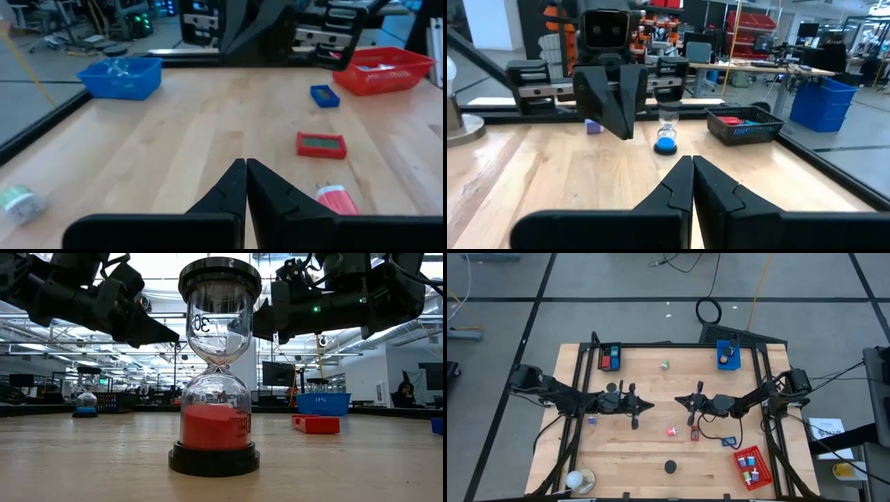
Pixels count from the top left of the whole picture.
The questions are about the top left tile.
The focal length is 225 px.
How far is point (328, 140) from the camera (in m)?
0.31
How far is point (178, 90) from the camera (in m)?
0.50
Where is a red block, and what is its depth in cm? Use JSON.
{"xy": [320, 144], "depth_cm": 30.4}
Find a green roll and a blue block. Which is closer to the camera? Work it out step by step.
Green roll: at (20, 201), depth ≈ 23.5 cm
Blue block: at (324, 96), depth ≈ 41.3 cm
Comparison: 23.5 < 41.3
Closer: green roll
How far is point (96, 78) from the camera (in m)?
0.46
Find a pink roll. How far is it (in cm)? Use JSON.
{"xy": [335, 199], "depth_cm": 21.4}
